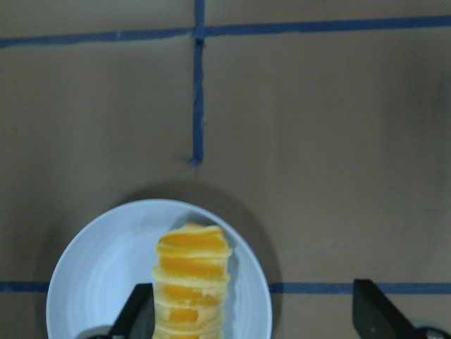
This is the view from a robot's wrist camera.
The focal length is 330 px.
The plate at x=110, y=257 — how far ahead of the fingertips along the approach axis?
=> 13.6 cm
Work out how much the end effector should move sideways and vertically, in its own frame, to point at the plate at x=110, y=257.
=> Left by 12.0 cm, then down by 3.6 cm
